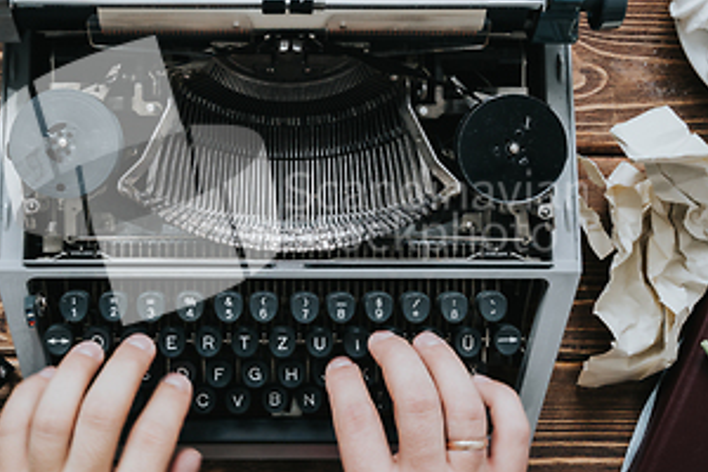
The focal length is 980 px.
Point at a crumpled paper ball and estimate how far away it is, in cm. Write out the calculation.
Pixel: (657, 241)
Edges: (628, 378), (678, 116)
Size in the image = √((678 − 628)² + (378 − 116)²) = 267 px
True size ≈ 14.8 cm
Depth = focal length × true size ÷ size in the image = 980 × 14.8 ÷ 267 = 54.3 cm
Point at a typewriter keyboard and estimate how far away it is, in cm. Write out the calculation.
Pixel: (282, 341)
Edges: (46, 345), (527, 331)
Size in the image = √((527 − 46)² + (345 − 331)²) = 481 px
True size ≈ 25.3 cm
Depth = focal length × true size ÷ size in the image = 980 × 25.3 ÷ 481 = 51.5 cm
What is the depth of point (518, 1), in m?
0.438
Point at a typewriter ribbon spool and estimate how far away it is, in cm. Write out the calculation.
Pixel: (510, 147)
Edges: (459, 149), (567, 147)
Size in the image = √((567 − 459)² + (149 − 147)²) = 108 px
True size ≈ 5.1 cm
Depth = focal length × true size ÷ size in the image = 980 × 5.1 ÷ 108 = 46.3 cm
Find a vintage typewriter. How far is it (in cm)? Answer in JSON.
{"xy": [274, 142], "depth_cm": 49.6}
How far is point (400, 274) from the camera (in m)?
0.495
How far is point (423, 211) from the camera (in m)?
0.482
